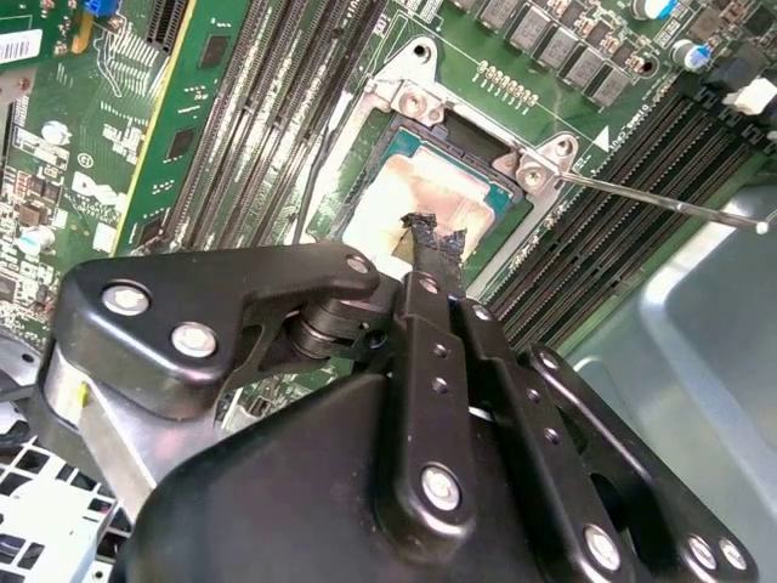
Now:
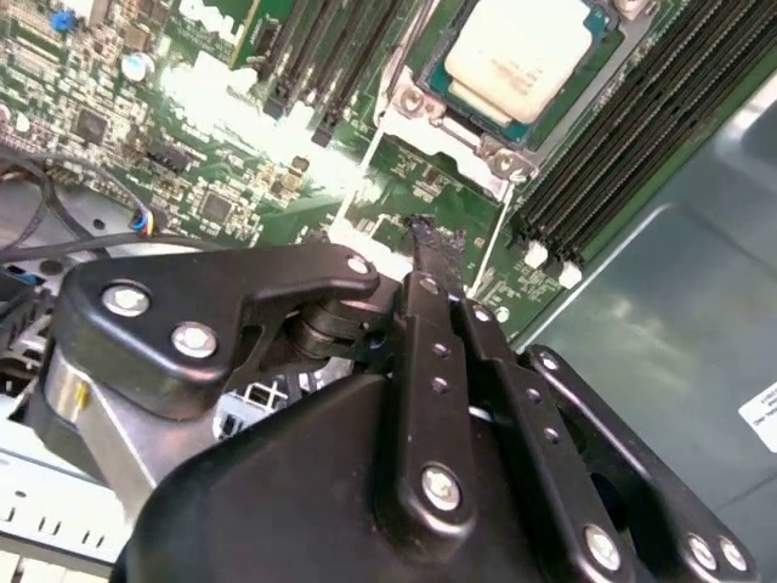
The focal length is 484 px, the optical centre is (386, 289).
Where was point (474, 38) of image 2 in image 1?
[370, 216]
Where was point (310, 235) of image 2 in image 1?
hidden
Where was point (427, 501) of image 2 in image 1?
on the gripper
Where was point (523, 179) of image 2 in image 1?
hidden
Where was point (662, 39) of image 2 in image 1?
[573, 207]
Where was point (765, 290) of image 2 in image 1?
hidden
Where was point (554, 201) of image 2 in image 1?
hidden
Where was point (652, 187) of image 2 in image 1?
[579, 336]
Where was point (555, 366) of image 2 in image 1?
on the gripper
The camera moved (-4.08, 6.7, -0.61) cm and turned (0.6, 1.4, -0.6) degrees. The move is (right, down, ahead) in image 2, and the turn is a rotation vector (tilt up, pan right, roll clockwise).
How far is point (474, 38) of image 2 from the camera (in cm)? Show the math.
In image 1: (370, 216)
Lens distortion: small
With the camera's turn undone = (370, 216) rotated by (-0.6, -1.4, 0.6) degrees = (359, 221)
Shift in y = 221 - 38 = 183 px
Pixels from centre = 221 - 289 = -68 px
Depth = (focal length * move down - pixels from centre * move ahead) / shift = (484 * 6.7 - (-68) * (-0.61)) / 183 = (3242.8 - 41.48) / 183 = 3201.32 / 183 = 17.5 cm
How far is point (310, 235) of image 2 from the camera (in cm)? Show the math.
In image 1: hidden, so can't triangulate
Depth by eye ~ 22.3 cm
